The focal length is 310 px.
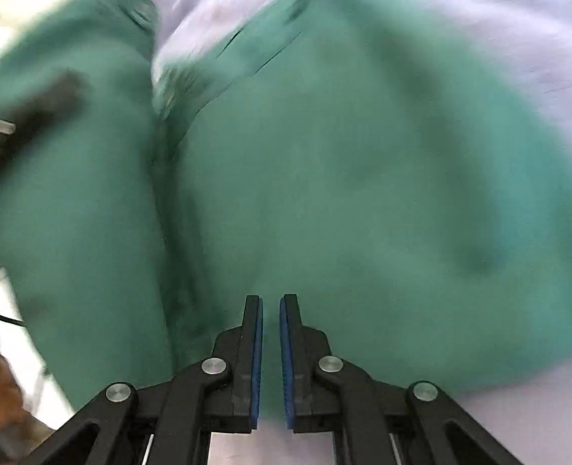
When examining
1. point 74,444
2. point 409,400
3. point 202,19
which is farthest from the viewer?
point 202,19

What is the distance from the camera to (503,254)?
100 mm

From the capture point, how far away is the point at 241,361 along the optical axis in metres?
0.086

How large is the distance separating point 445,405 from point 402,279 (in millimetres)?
63

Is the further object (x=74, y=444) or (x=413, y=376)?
(x=413, y=376)

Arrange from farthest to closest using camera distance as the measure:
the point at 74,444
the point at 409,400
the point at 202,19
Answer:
the point at 202,19 > the point at 409,400 > the point at 74,444

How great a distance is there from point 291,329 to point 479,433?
67 mm

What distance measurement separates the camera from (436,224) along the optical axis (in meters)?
0.118

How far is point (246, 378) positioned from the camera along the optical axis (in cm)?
8.0

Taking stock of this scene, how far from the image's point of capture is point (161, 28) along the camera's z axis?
0.462 m

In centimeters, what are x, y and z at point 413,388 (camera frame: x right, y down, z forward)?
(3.4, 4.1, 7.1)

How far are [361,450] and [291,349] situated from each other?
0.041 meters

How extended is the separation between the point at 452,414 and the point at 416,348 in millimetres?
52

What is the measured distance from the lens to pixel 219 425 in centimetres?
7.0

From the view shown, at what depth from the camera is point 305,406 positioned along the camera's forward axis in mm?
72

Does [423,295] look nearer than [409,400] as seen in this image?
No

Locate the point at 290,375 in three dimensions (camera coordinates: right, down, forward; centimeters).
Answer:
(0.2, 4.1, 8.3)

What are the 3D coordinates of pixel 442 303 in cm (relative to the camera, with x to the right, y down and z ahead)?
(6.2, 2.8, 11.1)

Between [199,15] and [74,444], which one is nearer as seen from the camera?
[74,444]

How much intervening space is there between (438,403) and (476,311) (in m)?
0.053

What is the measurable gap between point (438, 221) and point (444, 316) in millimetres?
38

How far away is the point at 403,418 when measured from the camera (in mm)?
68

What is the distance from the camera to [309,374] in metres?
0.081
